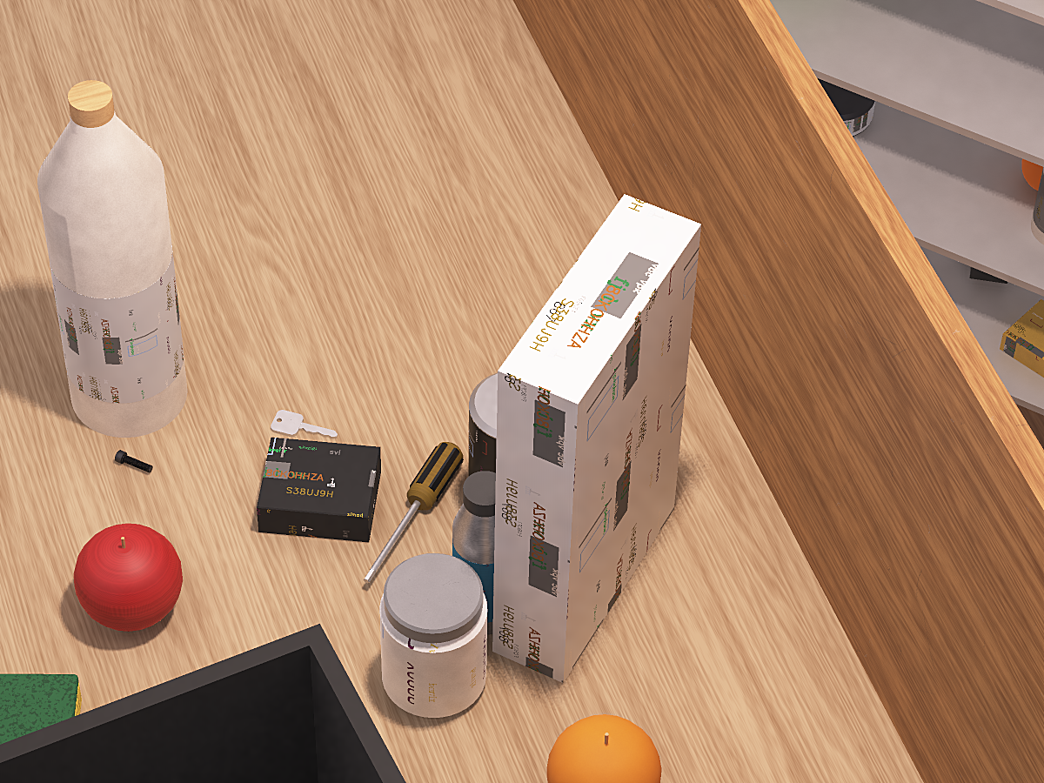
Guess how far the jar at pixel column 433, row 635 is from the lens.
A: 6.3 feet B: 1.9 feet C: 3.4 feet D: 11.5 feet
A

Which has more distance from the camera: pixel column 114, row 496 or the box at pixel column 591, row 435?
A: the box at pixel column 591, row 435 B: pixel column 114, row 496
B

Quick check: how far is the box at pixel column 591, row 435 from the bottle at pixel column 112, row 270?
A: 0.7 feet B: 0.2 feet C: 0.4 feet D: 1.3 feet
D

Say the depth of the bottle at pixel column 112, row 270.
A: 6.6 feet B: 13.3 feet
A

